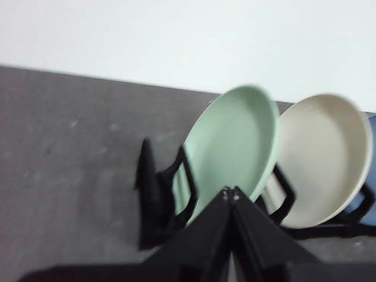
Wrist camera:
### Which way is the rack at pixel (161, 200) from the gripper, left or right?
left

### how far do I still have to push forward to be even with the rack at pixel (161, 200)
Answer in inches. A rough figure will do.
11

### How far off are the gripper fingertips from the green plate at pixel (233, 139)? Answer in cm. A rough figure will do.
35

